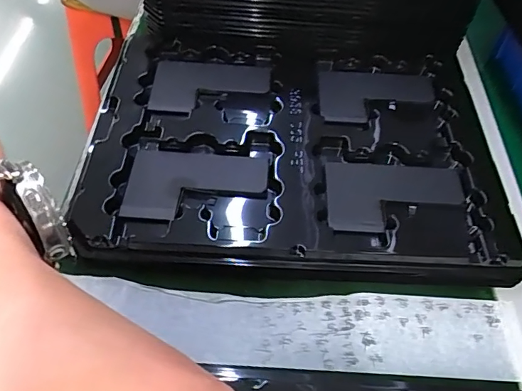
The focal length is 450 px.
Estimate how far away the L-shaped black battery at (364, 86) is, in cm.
36.9
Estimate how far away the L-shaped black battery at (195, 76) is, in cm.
37.2
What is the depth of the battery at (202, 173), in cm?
31.0
